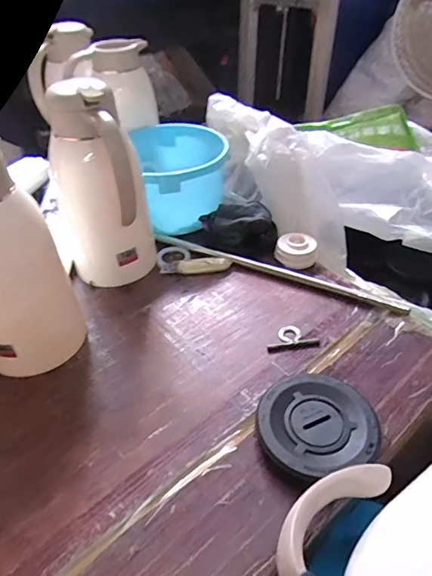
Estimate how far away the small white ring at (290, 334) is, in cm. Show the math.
Edge pixels: (277, 334), (301, 334)
Real size: about 3.3 cm
Size in pixels = 301 - 277 = 24 px
Focal length: about 440 px
Depth = focal length * real size / size in pixels = 440 * 3.3 / 24 = 60.5 cm
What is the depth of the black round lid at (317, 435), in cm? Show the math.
Edge pixels: (255, 428), (381, 428)
Real size: about 13.6 cm
Size in pixels = 381 - 255 = 126 px
Depth = focal length * real size / size in pixels = 440 * 13.6 / 126 = 47.5 cm
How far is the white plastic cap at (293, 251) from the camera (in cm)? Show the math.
Edge pixels: (274, 251), (317, 251)
Real size: about 7.0 cm
Size in pixels = 317 - 274 = 43 px
Depth = focal length * real size / size in pixels = 440 * 7.0 / 43 = 71.6 cm
